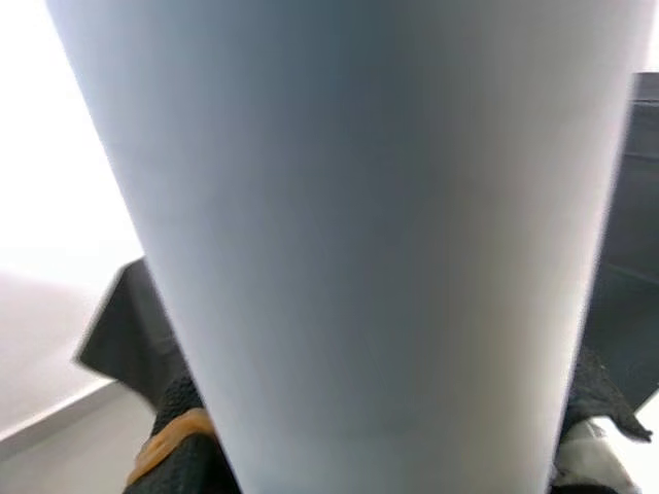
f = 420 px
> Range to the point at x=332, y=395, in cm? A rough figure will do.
It's roughly 5 cm from the lens.
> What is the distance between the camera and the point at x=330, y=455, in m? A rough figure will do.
That's 0.06 m.
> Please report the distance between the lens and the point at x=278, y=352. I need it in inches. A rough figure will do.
2 in from the camera.
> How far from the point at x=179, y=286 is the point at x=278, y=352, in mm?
Around 15 mm, point to point.
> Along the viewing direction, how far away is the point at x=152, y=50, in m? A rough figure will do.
0.04 m or so.
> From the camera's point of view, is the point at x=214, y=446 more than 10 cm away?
No.
